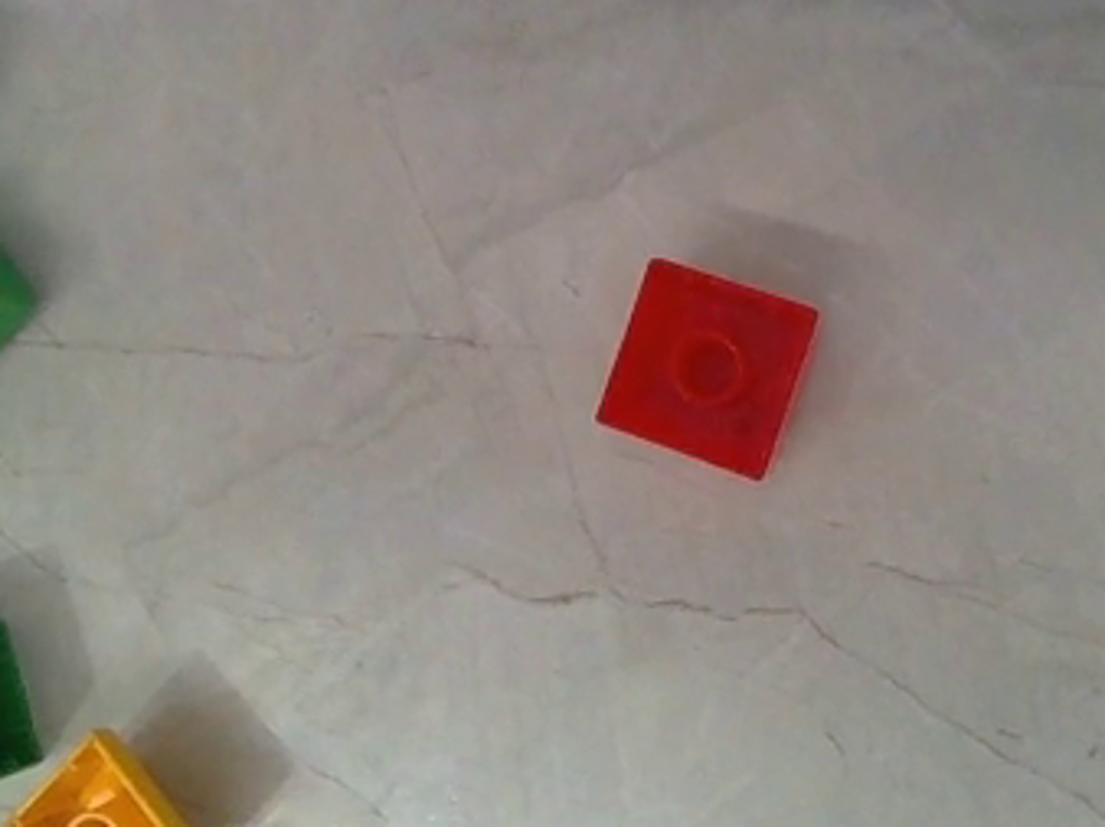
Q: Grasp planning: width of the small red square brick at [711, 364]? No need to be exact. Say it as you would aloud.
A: Three centimetres
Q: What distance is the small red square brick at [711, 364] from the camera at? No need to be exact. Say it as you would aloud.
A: Twenty-three centimetres
